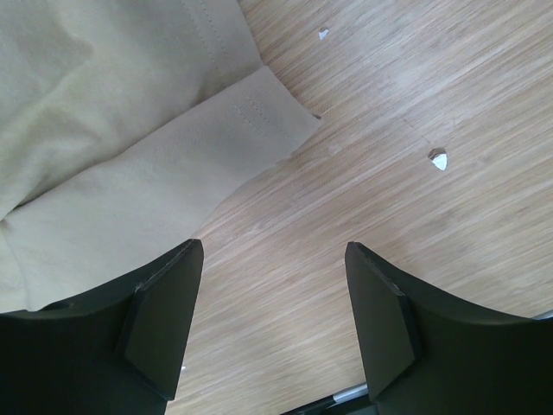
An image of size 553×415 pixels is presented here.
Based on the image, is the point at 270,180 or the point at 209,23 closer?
the point at 209,23

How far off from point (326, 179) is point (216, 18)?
3.81 inches

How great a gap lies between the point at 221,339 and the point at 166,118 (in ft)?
0.550

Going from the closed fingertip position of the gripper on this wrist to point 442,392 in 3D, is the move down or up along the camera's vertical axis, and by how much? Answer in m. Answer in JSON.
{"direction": "down", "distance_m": 0.019}

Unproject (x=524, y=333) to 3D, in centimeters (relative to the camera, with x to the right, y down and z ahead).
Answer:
(3.3, 1.7, 4.5)

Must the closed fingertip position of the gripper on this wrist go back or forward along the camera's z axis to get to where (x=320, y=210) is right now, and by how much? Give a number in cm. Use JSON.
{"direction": "forward", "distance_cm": 5.1}

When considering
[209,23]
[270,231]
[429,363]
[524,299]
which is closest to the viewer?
[429,363]

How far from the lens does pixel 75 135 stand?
180 millimetres

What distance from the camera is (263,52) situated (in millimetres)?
159

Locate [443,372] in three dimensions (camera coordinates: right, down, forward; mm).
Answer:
(31, 31, 64)

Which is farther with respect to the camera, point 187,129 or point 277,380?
point 277,380

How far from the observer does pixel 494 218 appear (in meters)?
0.200

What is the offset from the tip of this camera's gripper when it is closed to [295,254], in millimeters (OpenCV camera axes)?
(14, 12, 67)

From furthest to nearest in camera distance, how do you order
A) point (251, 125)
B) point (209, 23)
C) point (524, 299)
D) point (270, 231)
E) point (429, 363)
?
1. point (524, 299)
2. point (270, 231)
3. point (251, 125)
4. point (209, 23)
5. point (429, 363)

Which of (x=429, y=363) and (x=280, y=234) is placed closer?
(x=429, y=363)

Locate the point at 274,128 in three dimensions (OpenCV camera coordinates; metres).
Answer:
(-0.002, -0.041, 0.177)

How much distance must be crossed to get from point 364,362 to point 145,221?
0.486 ft

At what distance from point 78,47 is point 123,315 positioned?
0.472 feet

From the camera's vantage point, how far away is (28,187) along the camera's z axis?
19.6cm

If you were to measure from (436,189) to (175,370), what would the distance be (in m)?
0.161

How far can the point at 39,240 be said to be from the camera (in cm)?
21.4

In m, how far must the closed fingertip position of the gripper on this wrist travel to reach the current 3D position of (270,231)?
0.058

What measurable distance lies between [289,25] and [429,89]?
0.244ft

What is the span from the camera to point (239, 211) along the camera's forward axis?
0.661 ft

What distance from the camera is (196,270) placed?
141 millimetres

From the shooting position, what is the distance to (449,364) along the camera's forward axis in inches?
2.39

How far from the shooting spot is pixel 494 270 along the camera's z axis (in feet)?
0.718
